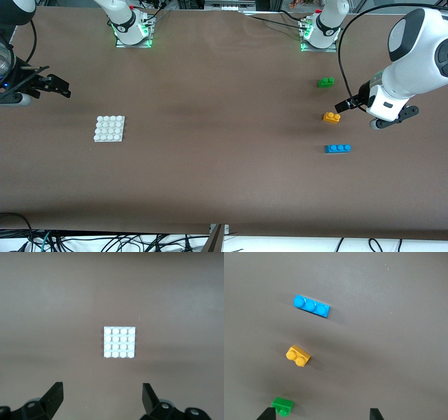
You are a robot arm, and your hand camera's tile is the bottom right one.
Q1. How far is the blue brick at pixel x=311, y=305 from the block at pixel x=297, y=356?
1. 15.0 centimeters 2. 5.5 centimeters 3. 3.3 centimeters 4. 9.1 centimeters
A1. 1

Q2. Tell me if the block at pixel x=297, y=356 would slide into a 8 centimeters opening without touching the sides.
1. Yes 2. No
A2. 1

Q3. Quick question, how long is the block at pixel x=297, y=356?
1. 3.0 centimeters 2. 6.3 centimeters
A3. 2

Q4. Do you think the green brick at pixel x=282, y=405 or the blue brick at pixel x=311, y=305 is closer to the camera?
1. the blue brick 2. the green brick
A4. 1

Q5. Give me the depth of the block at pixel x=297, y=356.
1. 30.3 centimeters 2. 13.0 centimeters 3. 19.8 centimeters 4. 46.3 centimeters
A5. 4

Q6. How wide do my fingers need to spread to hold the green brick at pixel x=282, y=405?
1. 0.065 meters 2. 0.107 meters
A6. 1

